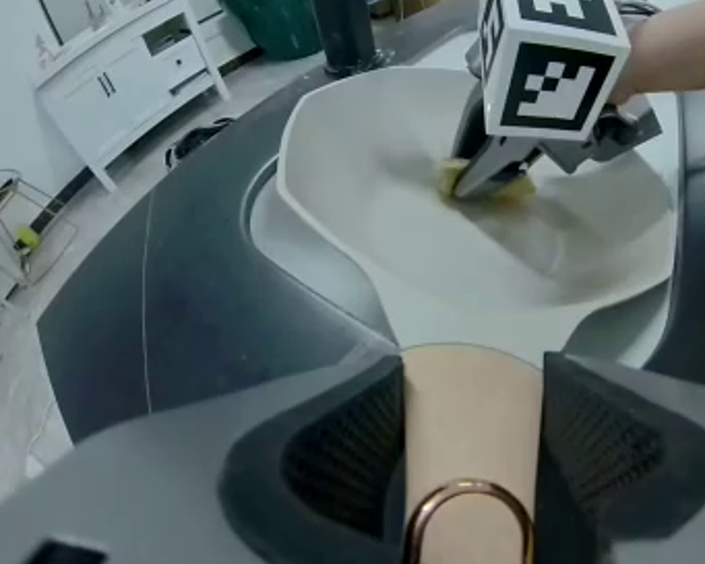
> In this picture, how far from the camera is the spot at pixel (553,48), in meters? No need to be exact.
Somewhere near 0.09 m.
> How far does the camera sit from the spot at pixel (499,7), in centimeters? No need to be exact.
It's roughly 10 cm from the lens.
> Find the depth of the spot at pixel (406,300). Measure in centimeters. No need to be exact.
Approximately 13 cm.
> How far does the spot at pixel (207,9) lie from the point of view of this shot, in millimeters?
About 1923 mm.
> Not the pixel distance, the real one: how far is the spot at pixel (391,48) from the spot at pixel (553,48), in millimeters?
Looks like 293 mm.
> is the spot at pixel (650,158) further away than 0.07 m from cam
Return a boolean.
true
